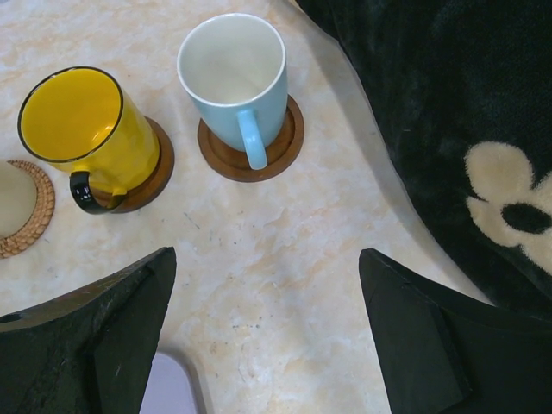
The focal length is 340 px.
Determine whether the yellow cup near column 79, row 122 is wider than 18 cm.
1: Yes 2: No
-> 2: No
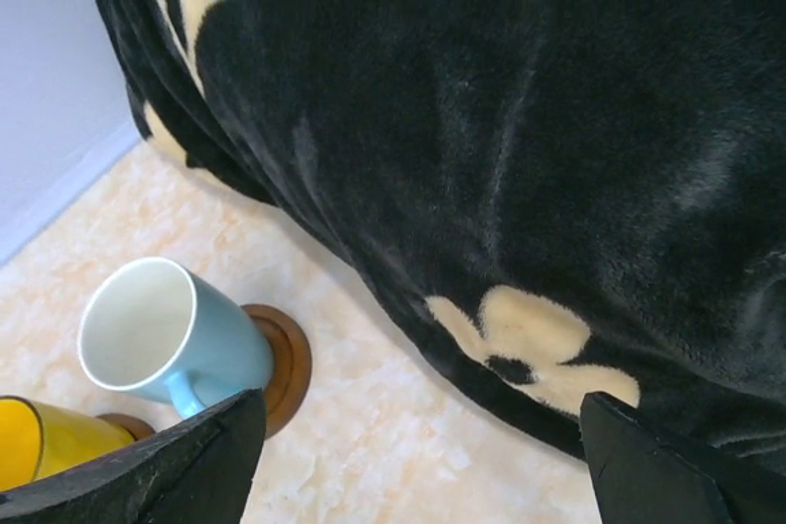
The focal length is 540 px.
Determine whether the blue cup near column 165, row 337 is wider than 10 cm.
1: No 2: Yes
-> 1: No
